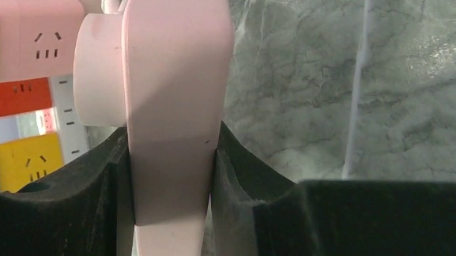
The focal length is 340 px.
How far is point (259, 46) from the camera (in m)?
0.16
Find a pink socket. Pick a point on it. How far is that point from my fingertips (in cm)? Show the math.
Where the fingertips would meet: at (177, 123), depth ~ 14.9 cm
Pink socket: at (162, 44), depth ~ 8.2 cm
Ahead = object depth - fingertip depth = 8.2 - 14.9 = -6.7 cm
Right of the fingertips ~ -0.1 cm
Down from the fingertips ~ -2.7 cm
Distance = sqrt(ahead**2 + right**2 + down**2) = sqrt((-6.7)**2 + (-0.1)**2 + (-2.7)**2) = 7.2 cm
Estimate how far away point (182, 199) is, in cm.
11.7
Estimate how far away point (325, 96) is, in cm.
13.4
